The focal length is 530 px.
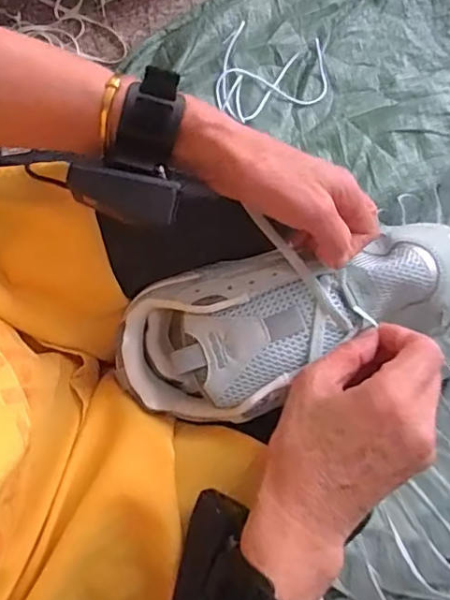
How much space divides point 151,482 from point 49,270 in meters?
0.153

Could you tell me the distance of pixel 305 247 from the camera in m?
0.397

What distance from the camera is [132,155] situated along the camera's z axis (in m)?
0.306

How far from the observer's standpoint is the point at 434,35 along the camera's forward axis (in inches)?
31.14

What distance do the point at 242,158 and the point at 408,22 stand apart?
2.212 ft

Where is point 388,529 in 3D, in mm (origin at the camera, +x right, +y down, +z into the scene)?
(180, 242, 692)

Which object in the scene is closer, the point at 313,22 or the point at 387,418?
the point at 387,418

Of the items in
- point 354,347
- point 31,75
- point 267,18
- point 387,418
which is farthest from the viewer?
point 267,18

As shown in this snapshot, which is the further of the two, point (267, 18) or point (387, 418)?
point (267, 18)

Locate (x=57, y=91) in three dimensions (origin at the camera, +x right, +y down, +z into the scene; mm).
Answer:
(-94, -118, 272)

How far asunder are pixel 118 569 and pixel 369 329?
0.742ft

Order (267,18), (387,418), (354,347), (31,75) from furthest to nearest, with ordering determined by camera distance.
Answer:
(267,18)
(354,347)
(387,418)
(31,75)

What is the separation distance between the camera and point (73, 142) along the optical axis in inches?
12.17

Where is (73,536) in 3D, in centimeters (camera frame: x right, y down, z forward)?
(-9.8, 14.1, 37.1)

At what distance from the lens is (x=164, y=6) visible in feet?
2.624

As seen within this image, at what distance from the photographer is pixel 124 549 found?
384 millimetres

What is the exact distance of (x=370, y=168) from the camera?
2.646ft

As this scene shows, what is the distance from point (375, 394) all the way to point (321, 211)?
0.340 feet

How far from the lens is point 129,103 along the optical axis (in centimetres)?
28.1

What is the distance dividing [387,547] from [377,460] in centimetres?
42.2

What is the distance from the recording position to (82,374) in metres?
0.416

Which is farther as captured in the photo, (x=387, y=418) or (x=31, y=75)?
(x=387, y=418)

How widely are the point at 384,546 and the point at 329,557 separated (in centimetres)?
39.7
